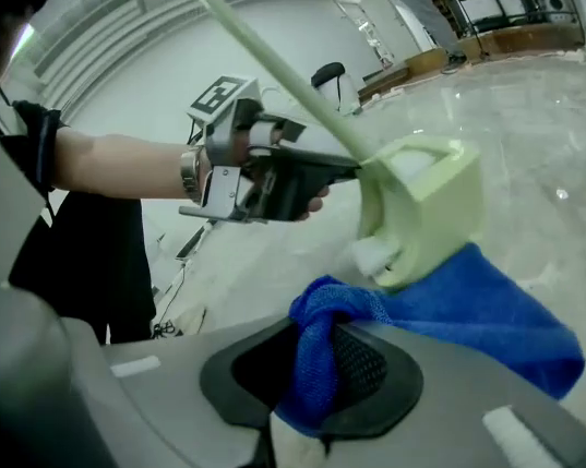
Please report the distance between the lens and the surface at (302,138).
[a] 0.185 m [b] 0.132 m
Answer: [b]
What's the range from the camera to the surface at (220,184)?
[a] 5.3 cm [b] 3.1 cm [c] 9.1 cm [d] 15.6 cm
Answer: [d]
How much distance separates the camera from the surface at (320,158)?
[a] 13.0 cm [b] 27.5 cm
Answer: [a]
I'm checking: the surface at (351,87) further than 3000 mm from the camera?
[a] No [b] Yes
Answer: [a]
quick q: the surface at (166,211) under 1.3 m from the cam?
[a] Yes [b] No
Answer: [b]
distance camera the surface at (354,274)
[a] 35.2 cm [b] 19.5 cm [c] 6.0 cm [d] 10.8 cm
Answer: [b]
